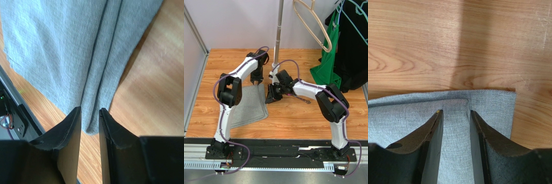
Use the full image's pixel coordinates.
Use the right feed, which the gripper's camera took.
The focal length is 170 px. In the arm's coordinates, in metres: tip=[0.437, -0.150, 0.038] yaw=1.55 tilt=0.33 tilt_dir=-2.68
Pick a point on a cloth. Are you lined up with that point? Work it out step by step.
Cloth: at (387, 118)
Going straight down, the gripper lands at: (458, 106)
Gap right in the image ≈ -0.076 m
Gap up in the image ≈ -0.023 m
Image right, in the arm's axes = (cos(yaw), sin(yaw)) = (cos(1.55), sin(1.55)) = (0.021, 1.000)
Image up, in the arm's axes = (-sin(yaw), cos(yaw)) = (-1.000, 0.021)
Move = gap right × image right + gap up × image up = -0.076 × (0.021, 1.000) + (-0.023) × (-1.000, 0.021) = (0.021, -0.076) m
New position = tip + move = (0.437, -0.150) + (0.021, -0.076) = (0.458, -0.226) m
Length of the move = √(0.021² + (-0.076)²) = 0.079 m
Lined up (within 0.02 m)? 0.079 ≥ 0.02, so no
